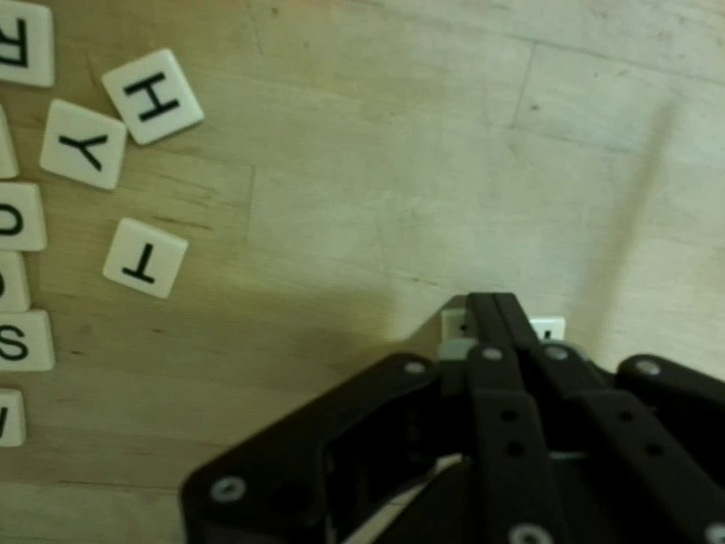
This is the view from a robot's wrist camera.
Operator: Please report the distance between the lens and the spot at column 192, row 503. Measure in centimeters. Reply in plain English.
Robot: I'd say 8.2 centimeters.
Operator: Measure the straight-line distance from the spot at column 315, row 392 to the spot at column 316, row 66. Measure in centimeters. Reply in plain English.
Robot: roughly 10.0 centimeters
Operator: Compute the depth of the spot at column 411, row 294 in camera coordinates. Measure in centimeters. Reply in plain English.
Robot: Somewhere near 17.0 centimeters.
